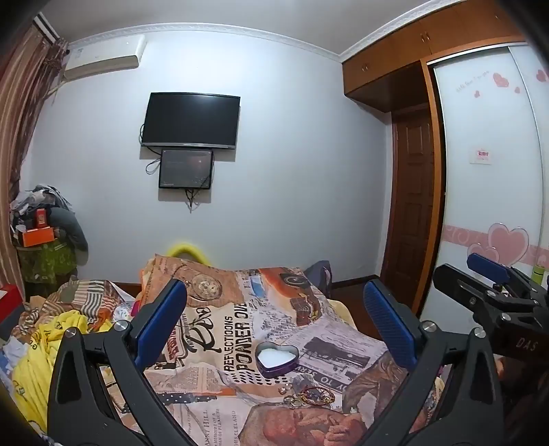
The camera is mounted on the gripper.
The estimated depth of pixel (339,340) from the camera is 19 inches.
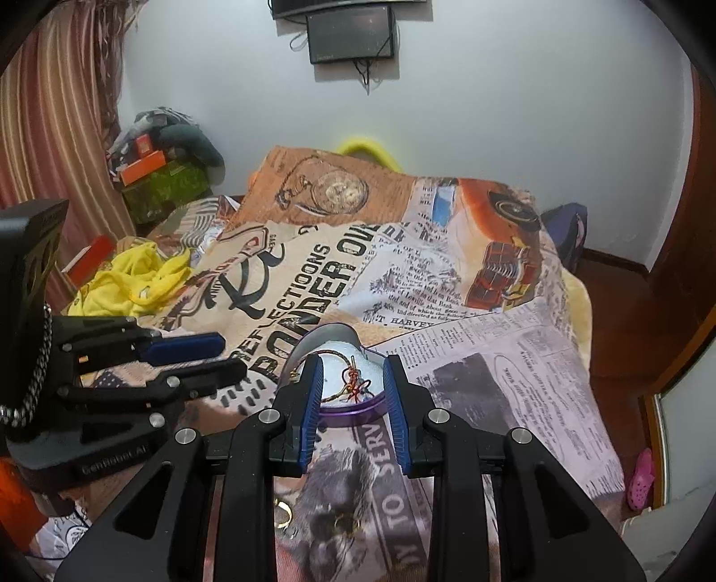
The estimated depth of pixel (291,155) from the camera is 25 inches.
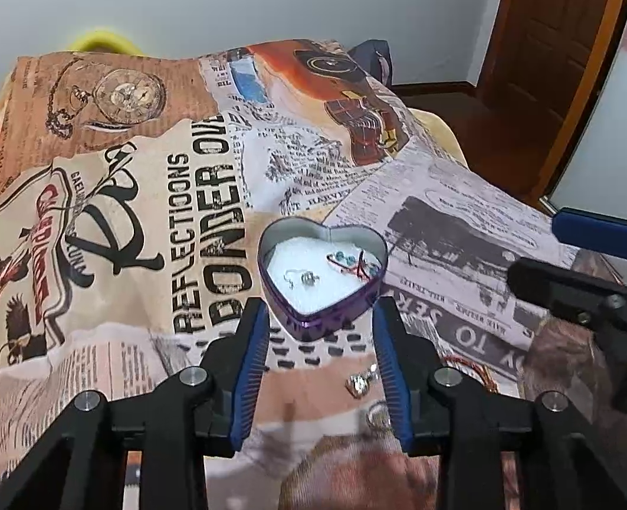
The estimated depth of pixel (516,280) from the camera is 5 inches.
